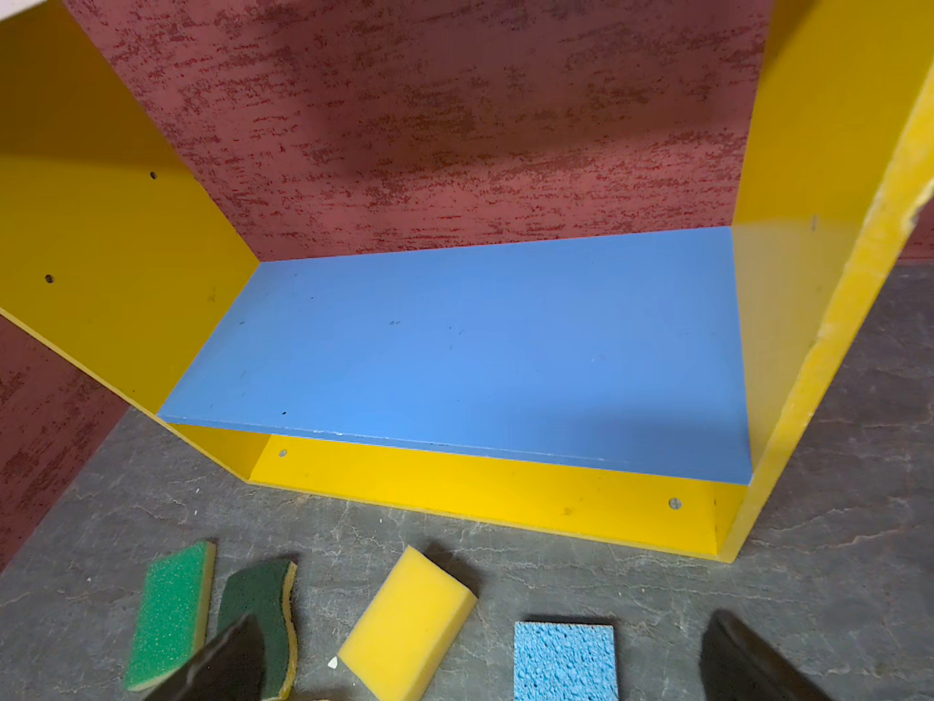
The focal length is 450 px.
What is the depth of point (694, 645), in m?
0.329
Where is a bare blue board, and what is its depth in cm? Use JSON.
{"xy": [564, 352], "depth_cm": 32.5}
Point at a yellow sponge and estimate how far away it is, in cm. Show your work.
Location: (405, 632)
Endpoints: (368, 608), (442, 657)
Apparent size = √((442 - 368)² + (657 - 608)²) = 89 px
True size ≈ 7.2 cm
Depth = focal length × true size / apparent size = 450 × 7.2 / 89 = 36.4 cm
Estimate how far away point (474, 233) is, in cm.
62.3
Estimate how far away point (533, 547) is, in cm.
40.1
